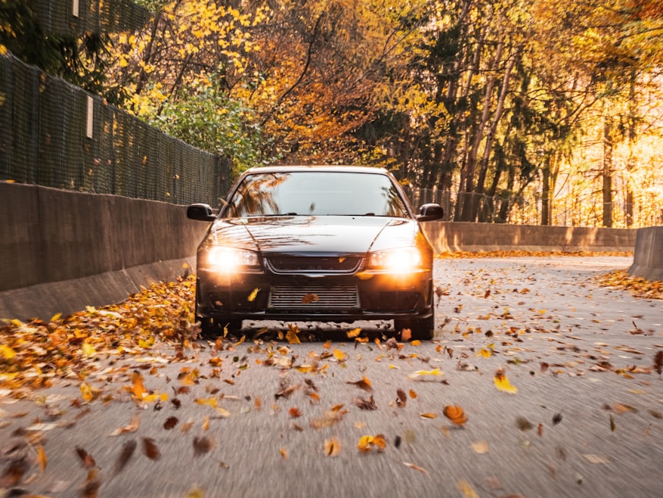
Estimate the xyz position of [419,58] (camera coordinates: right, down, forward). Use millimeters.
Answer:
(3753, -8138, 43924)

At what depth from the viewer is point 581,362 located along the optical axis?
7.95 meters

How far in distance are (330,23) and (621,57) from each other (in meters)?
14.9

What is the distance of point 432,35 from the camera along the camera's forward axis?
42930 millimetres

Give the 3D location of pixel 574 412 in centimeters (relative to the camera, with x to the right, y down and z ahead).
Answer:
(136, 92, 578)

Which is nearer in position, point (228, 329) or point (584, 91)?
point (228, 329)

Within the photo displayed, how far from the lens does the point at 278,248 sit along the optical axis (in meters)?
8.64

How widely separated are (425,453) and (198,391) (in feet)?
6.80

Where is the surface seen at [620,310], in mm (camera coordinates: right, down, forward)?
(3717, 793, 13242)

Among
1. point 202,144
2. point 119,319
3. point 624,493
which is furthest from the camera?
point 202,144

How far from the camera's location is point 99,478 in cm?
420

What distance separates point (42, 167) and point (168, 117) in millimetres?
14409

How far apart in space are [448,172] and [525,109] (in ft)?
14.6

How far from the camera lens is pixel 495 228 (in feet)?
129

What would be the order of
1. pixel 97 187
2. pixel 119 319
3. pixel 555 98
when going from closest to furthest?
1. pixel 119 319
2. pixel 97 187
3. pixel 555 98

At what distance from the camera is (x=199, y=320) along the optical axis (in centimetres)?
892

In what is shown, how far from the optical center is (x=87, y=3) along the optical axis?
51.2 feet

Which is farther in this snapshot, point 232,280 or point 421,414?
point 232,280

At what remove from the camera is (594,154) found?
65020 millimetres

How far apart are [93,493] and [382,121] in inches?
1536

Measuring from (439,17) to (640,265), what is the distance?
2385 cm

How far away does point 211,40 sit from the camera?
30927 mm
